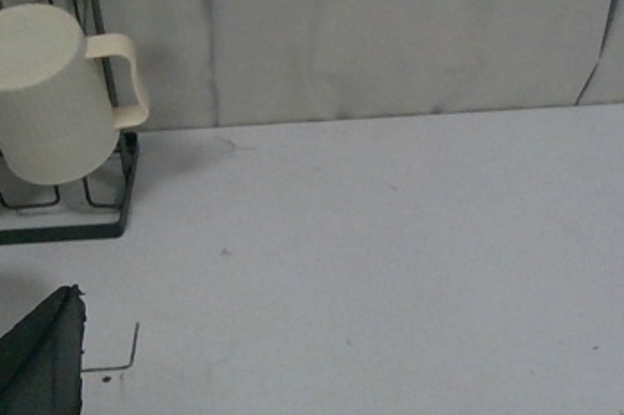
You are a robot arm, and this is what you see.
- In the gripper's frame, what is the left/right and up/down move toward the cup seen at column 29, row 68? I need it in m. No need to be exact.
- left by 0.16 meters and down by 0.11 meters
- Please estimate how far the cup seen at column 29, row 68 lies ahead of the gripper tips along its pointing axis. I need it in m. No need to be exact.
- 0.31 meters
